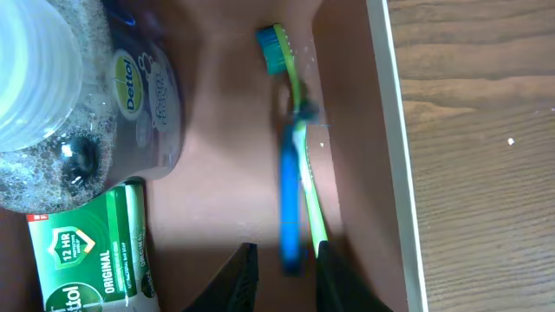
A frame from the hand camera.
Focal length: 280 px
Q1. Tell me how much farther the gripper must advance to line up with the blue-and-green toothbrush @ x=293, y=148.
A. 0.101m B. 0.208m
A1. A

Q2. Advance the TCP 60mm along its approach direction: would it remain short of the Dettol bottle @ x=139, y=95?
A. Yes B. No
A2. B

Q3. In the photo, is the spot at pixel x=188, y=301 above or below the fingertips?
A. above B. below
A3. B

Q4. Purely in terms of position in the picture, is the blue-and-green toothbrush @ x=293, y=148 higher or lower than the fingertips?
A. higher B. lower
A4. A

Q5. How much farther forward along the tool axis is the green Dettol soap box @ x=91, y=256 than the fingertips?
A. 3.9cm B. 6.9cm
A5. A

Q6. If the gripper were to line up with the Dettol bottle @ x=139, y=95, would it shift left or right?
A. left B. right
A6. A

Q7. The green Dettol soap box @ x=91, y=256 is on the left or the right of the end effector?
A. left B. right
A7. A

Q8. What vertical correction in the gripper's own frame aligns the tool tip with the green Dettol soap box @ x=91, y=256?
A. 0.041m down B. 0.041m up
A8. A

